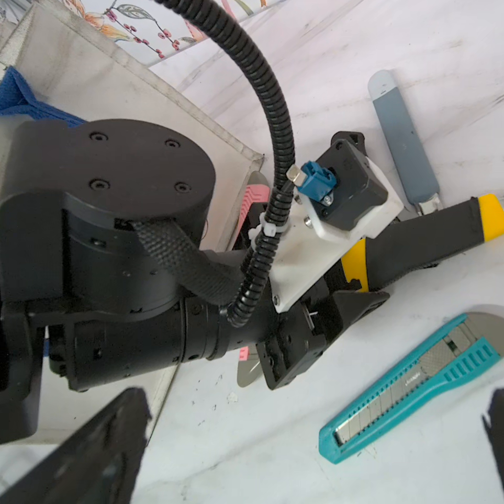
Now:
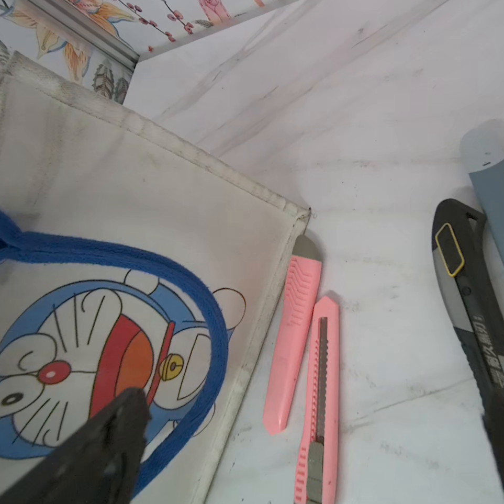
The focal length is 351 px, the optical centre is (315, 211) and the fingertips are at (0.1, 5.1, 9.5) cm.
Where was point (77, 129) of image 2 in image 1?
[79, 51]
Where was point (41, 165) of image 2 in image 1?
[53, 64]
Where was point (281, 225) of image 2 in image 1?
[240, 165]
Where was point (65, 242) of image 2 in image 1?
[66, 114]
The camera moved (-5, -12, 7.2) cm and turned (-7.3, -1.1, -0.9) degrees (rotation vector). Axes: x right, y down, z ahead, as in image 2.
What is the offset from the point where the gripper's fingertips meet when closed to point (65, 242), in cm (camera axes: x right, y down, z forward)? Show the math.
In image 1: (66, 114)
Lens distortion: small
With the camera's turn undone = (66, 114) rotated by (7.3, 1.1, 0.9) degrees = (67, 61)
Shift in y = 61 - 242 = -181 px
Pixels from centre = 61 - 211 = -150 px
Depth = (focal length × move down - pixels from centre × move ahead) / shift = (351 × (-12) - (-150) × 7.2) / (-181) = (-4212 - (-1080)) / (-181) = -3132 / (-181) = 17.3 cm
Right of the camera = (x - centre x) × depth / focal length = (65 - 315) × 17.3 / 351 = -12.3 cm
Down from the camera = (y - centre y) × depth / focal length = (242 - 211) × 17.3 / 351 = 1.5 cm
From the fingertips = (right, down, depth) - fingertips = (-12.3, 1.5, 17.3) - (0.1, 5.1, 9.5) = (-12.4, -3.6, 7.8) cm
Would closing now pinch that exact spot? no
